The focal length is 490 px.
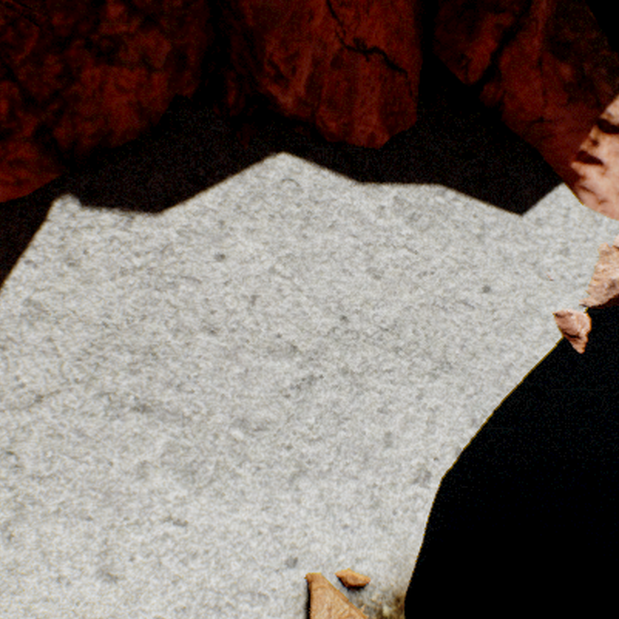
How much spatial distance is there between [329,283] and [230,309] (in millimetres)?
1754

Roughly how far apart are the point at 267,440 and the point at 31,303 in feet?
13.3

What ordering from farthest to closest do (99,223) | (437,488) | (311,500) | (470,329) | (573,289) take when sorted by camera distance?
(573,289)
(470,329)
(99,223)
(437,488)
(311,500)

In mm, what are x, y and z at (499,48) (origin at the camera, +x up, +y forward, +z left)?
(5821, 11046, -4313)

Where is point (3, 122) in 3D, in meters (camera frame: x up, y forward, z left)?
(2.73, 8.01, 4.48)

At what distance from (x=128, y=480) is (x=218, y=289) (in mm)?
3111

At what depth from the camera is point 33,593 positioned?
20.2 ft

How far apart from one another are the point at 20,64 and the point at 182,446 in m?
6.10

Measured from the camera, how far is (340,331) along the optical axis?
8.34 m

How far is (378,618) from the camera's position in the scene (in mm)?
6571

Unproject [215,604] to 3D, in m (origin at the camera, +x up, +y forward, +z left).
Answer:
(-3.81, 6.30, 1.18)

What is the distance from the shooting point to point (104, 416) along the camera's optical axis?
23.9 feet

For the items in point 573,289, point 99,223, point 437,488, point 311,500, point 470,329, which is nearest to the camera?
point 311,500

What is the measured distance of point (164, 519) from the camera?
22.1ft

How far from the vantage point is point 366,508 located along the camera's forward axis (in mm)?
7257

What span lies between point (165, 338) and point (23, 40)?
480cm

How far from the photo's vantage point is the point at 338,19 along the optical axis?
9.53m

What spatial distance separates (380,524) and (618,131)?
10571 mm

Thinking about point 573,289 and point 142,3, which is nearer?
point 142,3

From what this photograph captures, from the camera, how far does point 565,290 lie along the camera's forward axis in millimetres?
9855

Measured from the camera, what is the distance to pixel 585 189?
11.0m

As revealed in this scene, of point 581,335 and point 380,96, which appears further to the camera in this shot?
point 380,96

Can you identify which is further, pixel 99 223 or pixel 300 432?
pixel 99 223
